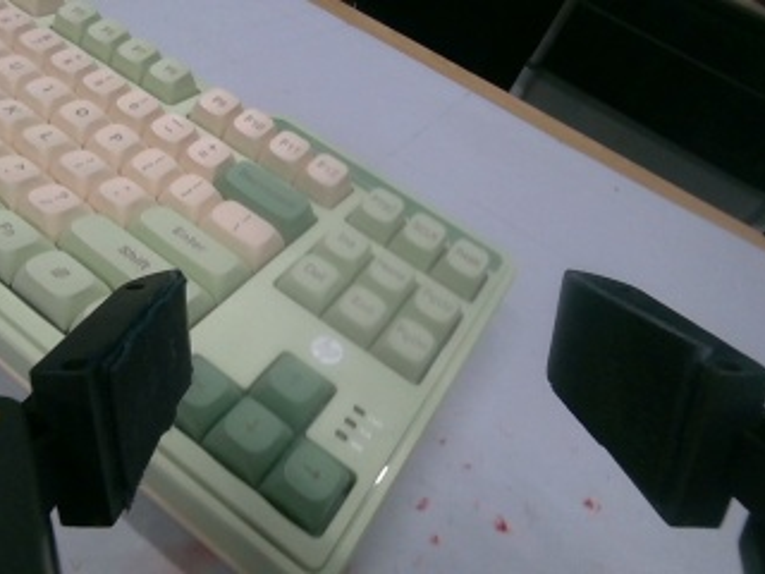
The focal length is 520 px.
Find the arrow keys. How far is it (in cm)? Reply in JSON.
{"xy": [268, 429], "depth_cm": 13.5}
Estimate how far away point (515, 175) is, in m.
0.338
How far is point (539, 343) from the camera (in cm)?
23.6
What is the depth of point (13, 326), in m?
0.143
